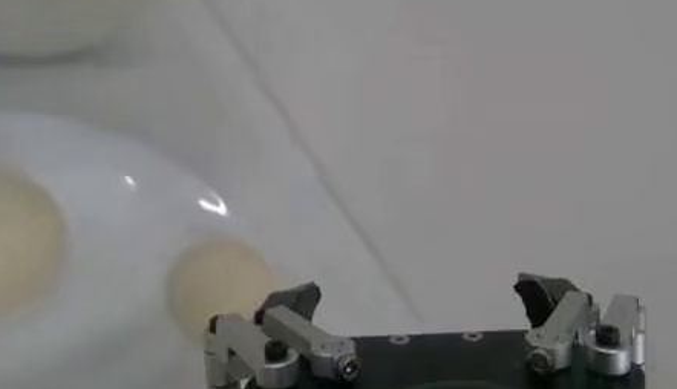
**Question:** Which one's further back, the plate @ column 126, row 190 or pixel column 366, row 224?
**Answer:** pixel column 366, row 224

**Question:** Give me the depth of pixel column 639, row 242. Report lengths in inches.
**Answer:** 20.2 inches

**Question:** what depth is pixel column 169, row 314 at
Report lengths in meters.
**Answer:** 0.373 meters

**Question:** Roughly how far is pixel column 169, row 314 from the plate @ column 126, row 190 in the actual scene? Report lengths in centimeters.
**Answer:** 9.9 centimeters

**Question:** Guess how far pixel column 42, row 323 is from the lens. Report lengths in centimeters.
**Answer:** 30.8 centimeters

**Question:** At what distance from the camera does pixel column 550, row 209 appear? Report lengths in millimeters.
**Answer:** 545 millimeters

